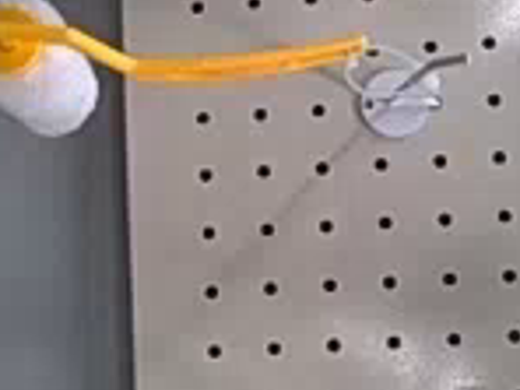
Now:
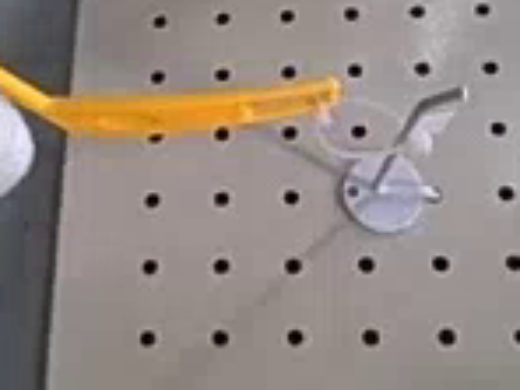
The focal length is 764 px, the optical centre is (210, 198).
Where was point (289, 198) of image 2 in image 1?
[317, 111]
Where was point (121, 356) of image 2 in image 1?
[188, 248]
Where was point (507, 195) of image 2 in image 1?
[495, 101]
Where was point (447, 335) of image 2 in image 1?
[445, 218]
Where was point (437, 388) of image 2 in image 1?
[437, 259]
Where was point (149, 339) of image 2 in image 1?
[210, 233]
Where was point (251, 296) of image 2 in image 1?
[289, 195]
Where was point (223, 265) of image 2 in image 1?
[265, 170]
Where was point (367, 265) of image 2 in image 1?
[381, 165]
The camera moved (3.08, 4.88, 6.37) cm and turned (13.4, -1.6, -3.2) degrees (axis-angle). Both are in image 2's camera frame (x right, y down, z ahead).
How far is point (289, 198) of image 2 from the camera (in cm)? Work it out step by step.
In image 1: (317, 111)
Lens distortion: small
With the camera's turn undone = (317, 111) rotated by (-13.4, 1.6, 3.2) degrees = (339, 297)
Parallax in y = 297 - 198 = 99 px
Pixels from centre = 297 - 198 = 99 px
Depth = (focal length * move down - pixels from centre * move ahead) / parallax = (764 * 4.88 - 99 * 6.37) / 99 = (3728.32 - 630.63) / 99 = 3097.69 / 99 = 31.3 cm
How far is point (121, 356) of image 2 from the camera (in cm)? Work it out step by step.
In image 1: (188, 248)
Lens distortion: small
With the camera's turn undone = (188, 248) rotated by (-13.4, 1.6, 3.2) degrees = (201, 433)
Parallax in x = 201 - 121 = 80 px
Pixels from centre = 201 - 210 = -9 px
Depth = (focal length * move right - pixels from centre * move ahead) / parallax = (764 * 3.08 - (-9) * 6.37) / 80 = (2353.12 - (-57.33)) / 80 = 2410.45 / 80 = 30.1 cm
